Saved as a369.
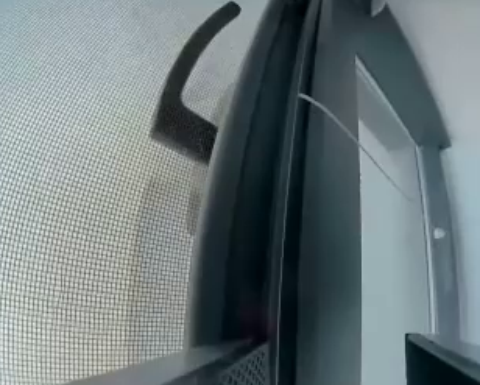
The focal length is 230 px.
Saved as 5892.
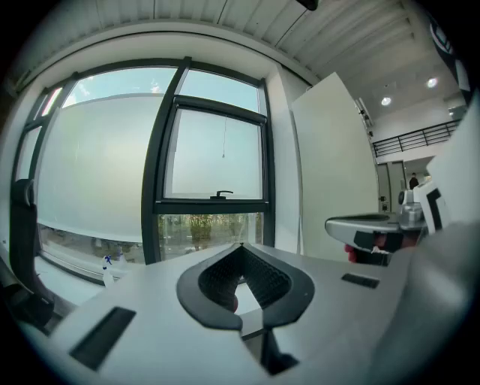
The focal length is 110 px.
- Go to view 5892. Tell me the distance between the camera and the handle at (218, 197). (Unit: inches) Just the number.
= 32.3
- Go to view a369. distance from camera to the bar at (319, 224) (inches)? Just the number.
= 4.4
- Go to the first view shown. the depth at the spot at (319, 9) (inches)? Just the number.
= 6.9
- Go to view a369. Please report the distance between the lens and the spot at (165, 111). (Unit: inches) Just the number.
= 6.0
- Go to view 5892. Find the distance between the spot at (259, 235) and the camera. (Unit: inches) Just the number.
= 40.0
